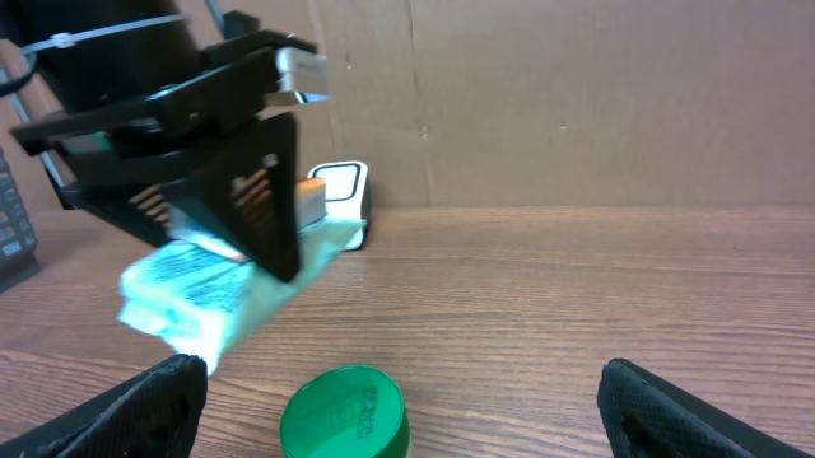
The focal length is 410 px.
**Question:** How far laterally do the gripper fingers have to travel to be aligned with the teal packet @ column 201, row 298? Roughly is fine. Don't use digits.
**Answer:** Eighty-two millimetres left.

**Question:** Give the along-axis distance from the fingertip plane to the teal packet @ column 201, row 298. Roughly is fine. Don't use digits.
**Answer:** Sixty-eight millimetres.

